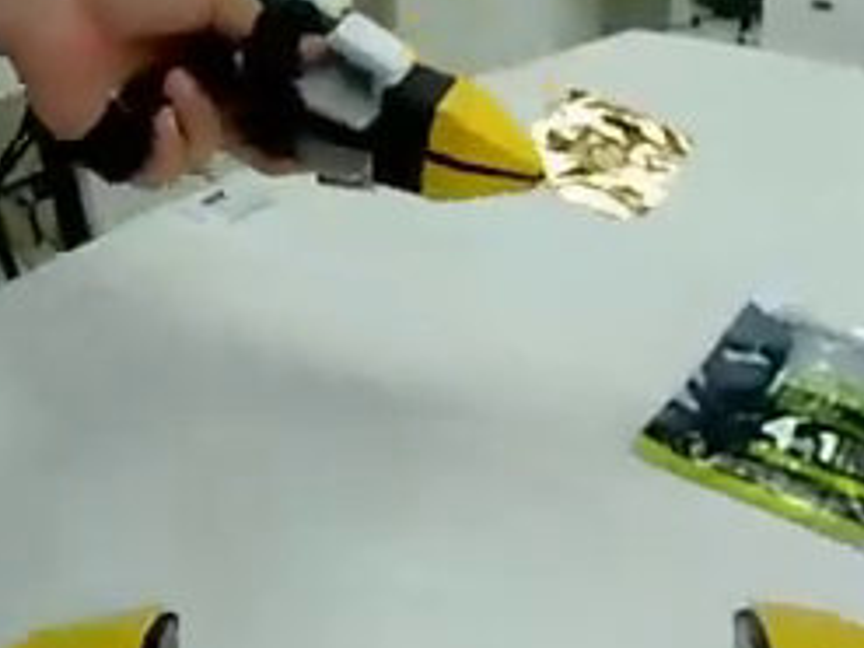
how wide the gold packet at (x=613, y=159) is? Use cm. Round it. 6 cm.
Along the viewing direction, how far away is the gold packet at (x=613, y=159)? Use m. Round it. 0.29 m.
